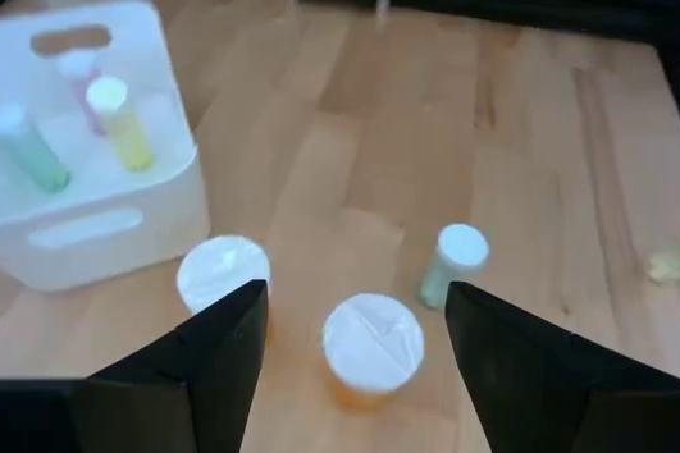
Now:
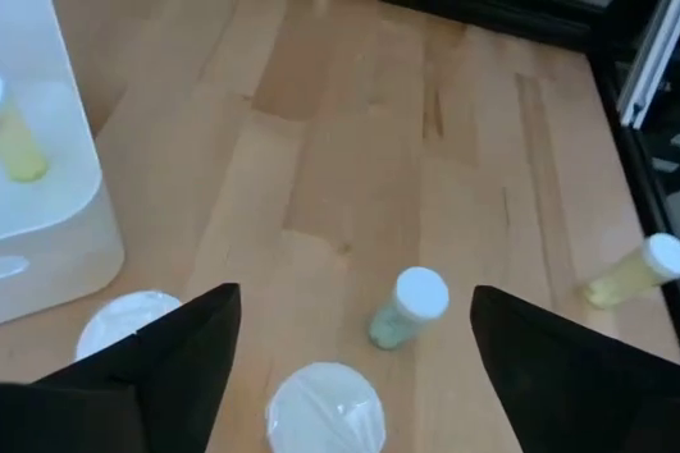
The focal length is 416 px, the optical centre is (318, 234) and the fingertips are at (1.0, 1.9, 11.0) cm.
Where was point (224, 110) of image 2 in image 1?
[294, 112]
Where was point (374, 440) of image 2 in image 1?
[413, 354]
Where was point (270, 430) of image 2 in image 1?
[325, 342]
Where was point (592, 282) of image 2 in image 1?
[652, 257]
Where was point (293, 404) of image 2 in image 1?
[345, 321]
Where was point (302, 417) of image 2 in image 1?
[353, 332]
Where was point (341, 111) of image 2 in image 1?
[397, 109]
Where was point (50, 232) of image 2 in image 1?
[156, 190]
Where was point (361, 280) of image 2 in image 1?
[413, 250]
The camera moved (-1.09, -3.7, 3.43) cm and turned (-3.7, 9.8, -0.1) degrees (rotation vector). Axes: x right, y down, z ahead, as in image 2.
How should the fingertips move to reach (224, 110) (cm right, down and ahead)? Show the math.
Same point in image 1: (294, 112)
Lens distortion: small
With the camera's turn undone = (294, 112) rotated by (3.7, -9.8, 0.1) degrees = (220, 79)
Shift in y = 79 - 110 = -31 px
Pixels from centre = 79 - 234 = -155 px
Depth = (focal length × move down - pixels from centre × move ahead) / shift = (416 × (-3.7) - (-155) × 3.43) / (-31) = (-1539.2 - (-531.65)) / (-31) = -1007.55 / (-31) = 32.5 cm
Right of the camera = (x - centre x) × depth / focal length = (224 - 318) × 32.5 / 416 = -7.3 cm
Down from the camera = (y - centre y) × depth / focal length = (110 - 234) × 32.5 / 416 = -9.7 cm
Offset = (right, down, depth) - fingertips = (-7.3, -9.7, 32.5) - (1.0, 1.9, 11.0) = (-8.3, -11.6, 21.5) cm
Is that point where the fingertips would close? no
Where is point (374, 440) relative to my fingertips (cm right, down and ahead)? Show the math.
Same point in image 1: (413, 354)
Lens distortion: small
With the camera's turn undone = (413, 354) rotated by (3.7, -9.8, 0.1) degrees = (339, 323)
Shift in y = 323 - 440 = -117 px
Pixels from centre = 323 - 234 = 89 px
Depth = (focal length × move down - pixels from centre × move ahead) / shift = (416 × (-3.7) - 89 × 3.43) / (-117) = (-1539.2 - 305.27) / (-117) = -1844.47 / (-117) = 15.8 cm
Right of the camera = (x - centre x) × depth / focal length = (374 - 318) × 15.8 / 416 = 2.1 cm
Down from the camera = (y - centre y) × depth / focal length = (440 - 234) × 15.8 / 416 = 7.8 cm
Offset = (right, down, depth) - fingertips = (2.1, 7.8, 15.8) - (1.0, 1.9, 11.0) = (1.1, 5.9, 4.8) cm
Is that point where the fingertips would close? no
